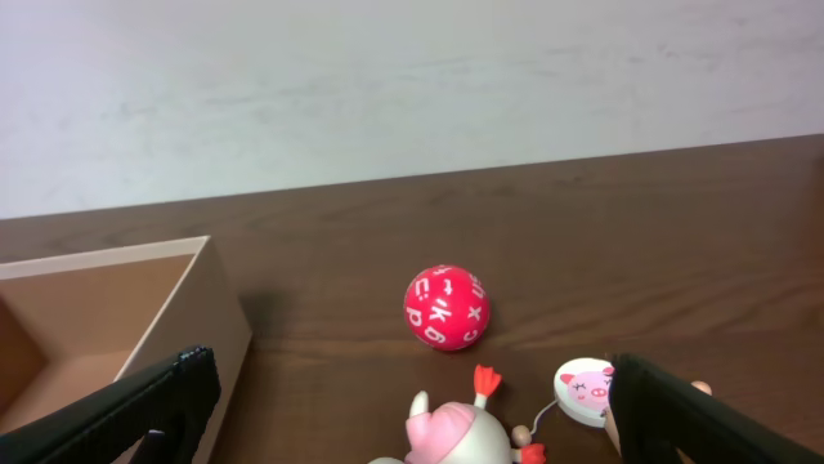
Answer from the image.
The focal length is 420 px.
> how far away is the red ball from the camera in this shot
Measure in cm. Tell me briefly.
Around 28.4 cm.
> To grasp the red ball, what opening width is needed? Measure in cm. Tell me briefly.
Just about 5.8 cm.
